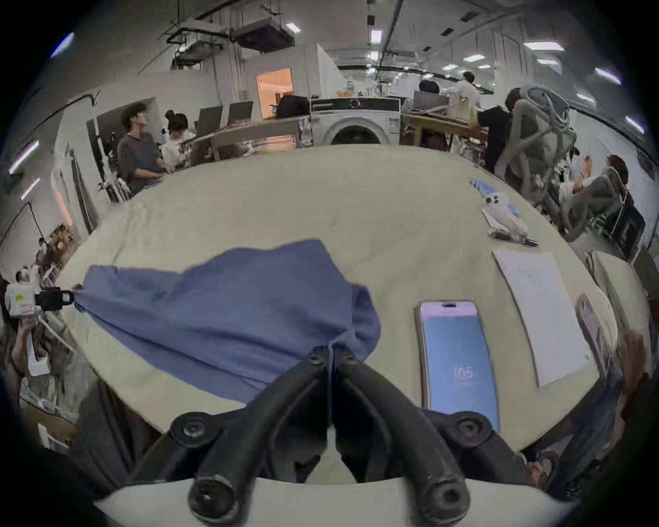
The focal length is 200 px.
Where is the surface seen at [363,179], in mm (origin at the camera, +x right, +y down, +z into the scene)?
(84, -209, 450)

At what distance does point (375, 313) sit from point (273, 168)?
0.618m

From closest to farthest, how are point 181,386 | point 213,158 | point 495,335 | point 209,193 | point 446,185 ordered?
point 181,386 < point 495,335 < point 446,185 < point 209,193 < point 213,158

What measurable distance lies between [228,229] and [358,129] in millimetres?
1196

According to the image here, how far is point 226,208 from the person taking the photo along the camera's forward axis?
0.389m

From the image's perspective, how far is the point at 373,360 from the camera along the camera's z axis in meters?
0.151

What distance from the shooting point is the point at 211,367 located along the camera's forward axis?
140 millimetres

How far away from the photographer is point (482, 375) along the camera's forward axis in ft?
0.389

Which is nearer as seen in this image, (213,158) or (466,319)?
(466,319)

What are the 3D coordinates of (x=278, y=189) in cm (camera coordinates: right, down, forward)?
(-12.1, -17.7, 43.5)

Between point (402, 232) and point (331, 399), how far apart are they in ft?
0.828

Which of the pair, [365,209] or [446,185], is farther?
[446,185]

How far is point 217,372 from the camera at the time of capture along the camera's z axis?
5.41 inches

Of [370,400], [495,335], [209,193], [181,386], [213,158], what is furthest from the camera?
[213,158]

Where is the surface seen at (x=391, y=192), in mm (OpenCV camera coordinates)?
(132, -152, 387)

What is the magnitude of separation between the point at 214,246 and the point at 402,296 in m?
0.288

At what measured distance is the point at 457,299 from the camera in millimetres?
182

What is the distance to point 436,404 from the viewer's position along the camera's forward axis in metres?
0.111

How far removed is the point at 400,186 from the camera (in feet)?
1.369

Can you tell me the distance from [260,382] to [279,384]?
0.293 feet

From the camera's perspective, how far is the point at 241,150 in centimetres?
154.1

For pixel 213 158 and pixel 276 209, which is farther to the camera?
pixel 213 158

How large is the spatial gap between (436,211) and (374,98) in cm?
110.3
